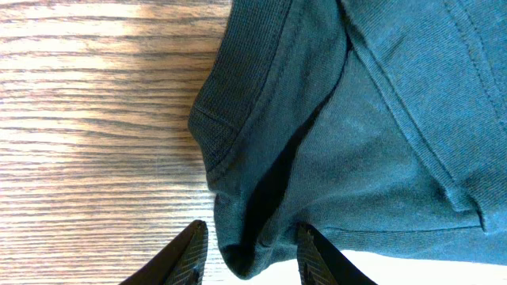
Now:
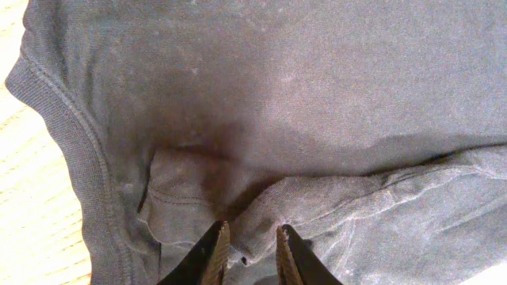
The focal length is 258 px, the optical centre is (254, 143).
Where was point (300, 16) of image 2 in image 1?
out of view
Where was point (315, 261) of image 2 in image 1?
on the gripper
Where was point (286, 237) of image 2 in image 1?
on the gripper
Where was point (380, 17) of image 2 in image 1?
out of view
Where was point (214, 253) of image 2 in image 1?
on the gripper
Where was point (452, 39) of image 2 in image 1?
out of view
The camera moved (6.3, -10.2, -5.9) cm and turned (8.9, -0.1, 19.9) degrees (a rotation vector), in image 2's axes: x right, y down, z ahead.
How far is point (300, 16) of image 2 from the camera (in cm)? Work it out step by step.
Match in image 1: out of view, so can't triangulate
Estimated depth ~ 13.6 cm
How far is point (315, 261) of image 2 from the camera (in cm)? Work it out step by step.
Match in image 1: it moves with the camera, so can't triangulate
Estimated depth ~ 6.5 cm
